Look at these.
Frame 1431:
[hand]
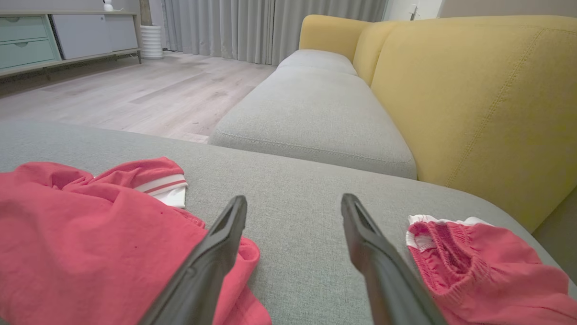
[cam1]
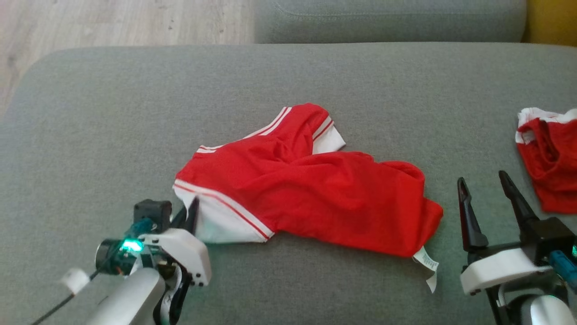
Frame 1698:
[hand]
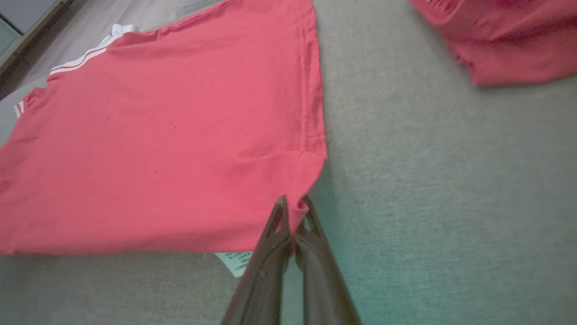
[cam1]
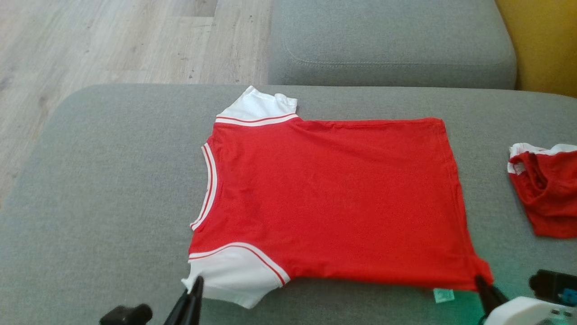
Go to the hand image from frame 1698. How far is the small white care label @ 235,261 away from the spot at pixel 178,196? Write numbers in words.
seven centimetres
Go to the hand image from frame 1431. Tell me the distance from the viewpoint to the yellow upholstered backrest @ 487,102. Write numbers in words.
forty-seven centimetres
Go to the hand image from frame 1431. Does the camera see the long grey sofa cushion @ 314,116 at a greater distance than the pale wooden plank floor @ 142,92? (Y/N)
N
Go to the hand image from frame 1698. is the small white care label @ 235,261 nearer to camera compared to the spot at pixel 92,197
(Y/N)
Y
